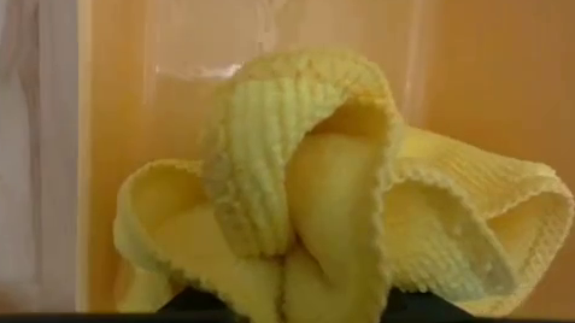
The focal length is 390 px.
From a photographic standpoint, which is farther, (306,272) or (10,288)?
(10,288)

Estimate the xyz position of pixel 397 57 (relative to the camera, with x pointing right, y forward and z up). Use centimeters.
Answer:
(4.2, 15.6, 4.1)

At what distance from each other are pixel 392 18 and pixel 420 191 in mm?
100

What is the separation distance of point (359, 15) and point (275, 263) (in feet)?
0.364

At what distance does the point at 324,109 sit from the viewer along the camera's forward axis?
0.070 m

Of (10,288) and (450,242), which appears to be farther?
(10,288)

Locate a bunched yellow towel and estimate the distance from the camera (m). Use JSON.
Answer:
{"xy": [336, 205], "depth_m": 0.066}

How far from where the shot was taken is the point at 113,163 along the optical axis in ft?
0.431

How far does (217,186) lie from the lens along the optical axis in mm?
69

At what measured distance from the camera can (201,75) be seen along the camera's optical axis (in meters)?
0.136

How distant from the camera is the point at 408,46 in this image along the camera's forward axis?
0.157 m

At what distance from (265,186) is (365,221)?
0.69 inches

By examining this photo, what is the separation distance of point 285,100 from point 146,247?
42 mm

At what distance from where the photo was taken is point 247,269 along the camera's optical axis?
0.072 meters

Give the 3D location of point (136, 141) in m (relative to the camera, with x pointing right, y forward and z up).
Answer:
(-0.053, 0.133, 0.007)

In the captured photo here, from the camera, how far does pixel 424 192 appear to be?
75mm

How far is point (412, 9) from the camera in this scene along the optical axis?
156mm

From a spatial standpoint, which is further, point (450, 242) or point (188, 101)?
point (188, 101)
